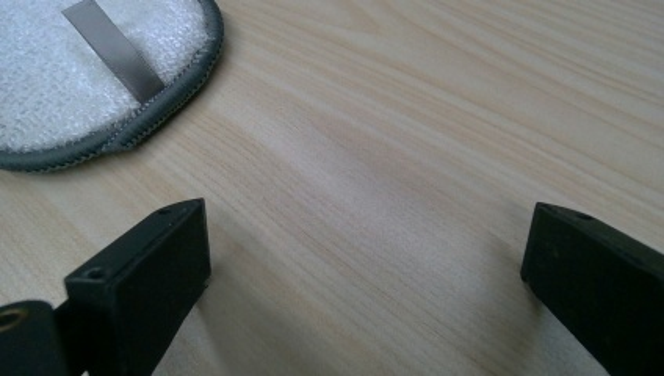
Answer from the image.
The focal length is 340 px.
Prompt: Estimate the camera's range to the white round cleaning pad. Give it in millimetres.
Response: About 112 mm.

